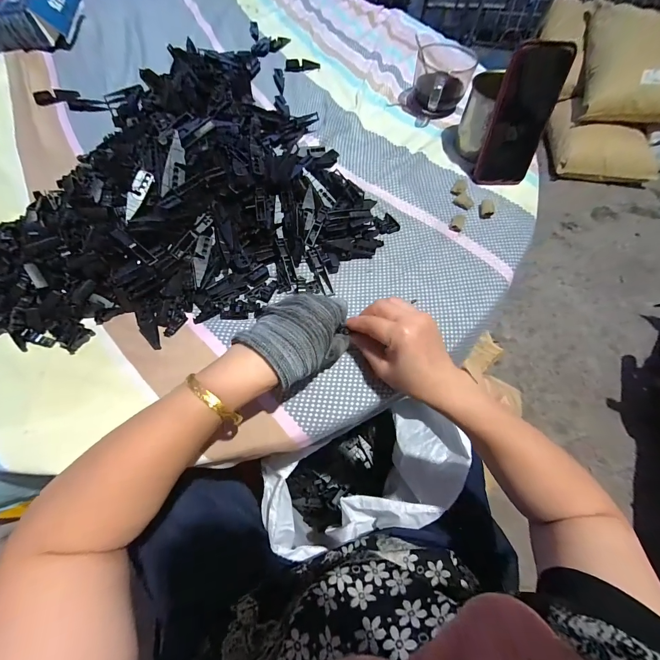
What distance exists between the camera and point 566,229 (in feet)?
5.348

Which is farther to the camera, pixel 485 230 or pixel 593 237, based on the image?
pixel 593 237

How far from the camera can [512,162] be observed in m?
0.464

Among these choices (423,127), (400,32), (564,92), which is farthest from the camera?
(564,92)

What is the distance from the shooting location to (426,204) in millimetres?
456

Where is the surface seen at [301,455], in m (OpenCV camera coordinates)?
(-0.040, 0.176, 0.446)

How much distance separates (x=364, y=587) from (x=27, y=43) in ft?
3.397

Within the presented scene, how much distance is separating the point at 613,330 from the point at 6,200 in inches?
78.28

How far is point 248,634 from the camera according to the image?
30.4 cm

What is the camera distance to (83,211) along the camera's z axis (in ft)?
1.187

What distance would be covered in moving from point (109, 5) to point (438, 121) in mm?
770

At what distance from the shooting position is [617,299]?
1388 mm

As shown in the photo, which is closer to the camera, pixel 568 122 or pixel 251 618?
pixel 251 618

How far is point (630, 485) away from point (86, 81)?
5.742 feet

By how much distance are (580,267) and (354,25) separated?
1315mm

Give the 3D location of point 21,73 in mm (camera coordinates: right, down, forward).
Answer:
(-571, -476, 588)

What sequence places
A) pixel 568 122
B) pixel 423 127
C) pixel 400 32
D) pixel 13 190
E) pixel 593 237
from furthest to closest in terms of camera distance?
1. pixel 568 122
2. pixel 593 237
3. pixel 400 32
4. pixel 423 127
5. pixel 13 190

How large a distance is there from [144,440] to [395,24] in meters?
0.951

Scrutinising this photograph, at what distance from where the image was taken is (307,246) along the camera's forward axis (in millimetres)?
395

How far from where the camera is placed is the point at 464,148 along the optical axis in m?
0.508

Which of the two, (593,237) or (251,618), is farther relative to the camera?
(593,237)

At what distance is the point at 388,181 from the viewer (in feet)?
1.579

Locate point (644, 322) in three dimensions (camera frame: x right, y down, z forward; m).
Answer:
(1.330, -0.030, 1.345)
